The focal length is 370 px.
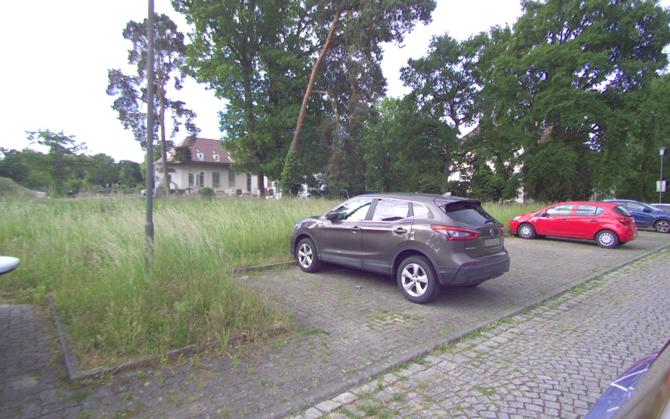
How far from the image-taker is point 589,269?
8177mm

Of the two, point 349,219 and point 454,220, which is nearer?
point 454,220

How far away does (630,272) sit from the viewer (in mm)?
8069

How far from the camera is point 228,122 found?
110ft

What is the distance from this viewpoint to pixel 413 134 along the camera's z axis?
37.4 metres

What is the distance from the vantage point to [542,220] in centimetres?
1388

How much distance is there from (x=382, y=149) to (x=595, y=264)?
51.1 meters

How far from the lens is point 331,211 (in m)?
6.82

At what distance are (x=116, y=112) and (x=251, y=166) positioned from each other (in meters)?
20.0

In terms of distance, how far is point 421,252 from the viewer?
5.77 metres

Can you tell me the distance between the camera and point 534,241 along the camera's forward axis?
12936 millimetres

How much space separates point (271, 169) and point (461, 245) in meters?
28.0

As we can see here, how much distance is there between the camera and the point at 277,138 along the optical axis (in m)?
35.3

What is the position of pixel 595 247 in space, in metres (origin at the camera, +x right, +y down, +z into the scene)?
(8.38, 1.17, 12.08)

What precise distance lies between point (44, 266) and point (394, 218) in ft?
17.6

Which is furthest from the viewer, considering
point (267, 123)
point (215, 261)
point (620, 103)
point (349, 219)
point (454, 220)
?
point (620, 103)

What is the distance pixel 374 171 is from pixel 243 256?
58.1 metres

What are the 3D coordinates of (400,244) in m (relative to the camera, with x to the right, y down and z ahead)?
(1.02, 0.53, 5.76)

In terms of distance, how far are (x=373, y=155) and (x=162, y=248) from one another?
2281 inches

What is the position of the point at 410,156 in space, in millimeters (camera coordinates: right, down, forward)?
(7687, -5215, 37791)

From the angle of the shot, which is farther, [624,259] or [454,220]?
[624,259]

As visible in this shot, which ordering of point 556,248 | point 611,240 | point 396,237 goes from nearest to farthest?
point 396,237 < point 556,248 < point 611,240

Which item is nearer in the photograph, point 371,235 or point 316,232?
point 371,235
